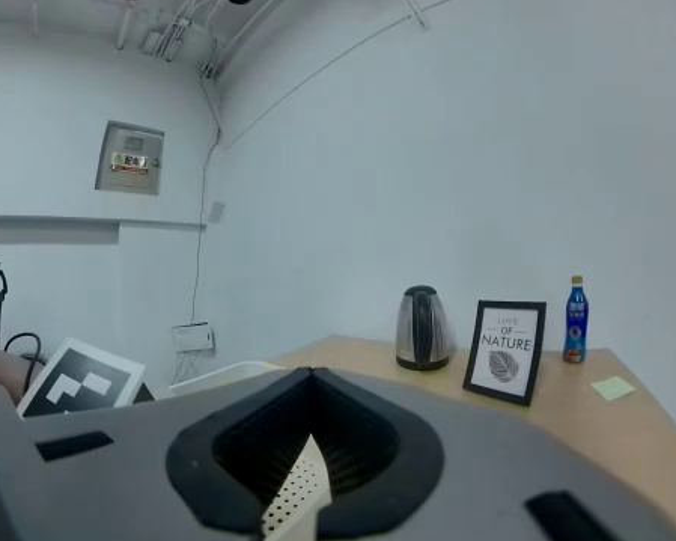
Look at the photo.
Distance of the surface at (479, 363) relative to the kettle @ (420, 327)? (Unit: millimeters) 161 millimeters
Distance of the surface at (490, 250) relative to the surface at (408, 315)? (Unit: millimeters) 328 millimeters
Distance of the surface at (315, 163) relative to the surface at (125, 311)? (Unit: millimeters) 1593 millimeters
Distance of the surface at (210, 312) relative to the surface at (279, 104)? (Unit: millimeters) 1640 millimeters
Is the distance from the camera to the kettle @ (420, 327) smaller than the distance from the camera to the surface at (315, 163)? Yes
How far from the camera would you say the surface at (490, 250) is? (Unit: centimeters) 64.6 centimeters
